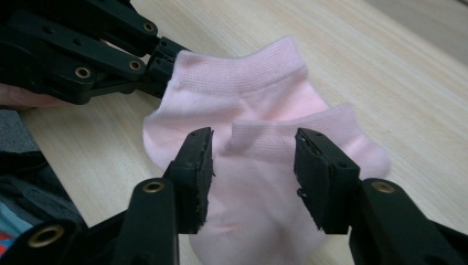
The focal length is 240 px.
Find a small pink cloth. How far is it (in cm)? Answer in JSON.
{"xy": [247, 96], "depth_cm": 10.7}
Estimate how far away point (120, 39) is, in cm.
12.3
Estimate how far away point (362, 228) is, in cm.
6.3
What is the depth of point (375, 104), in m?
0.146
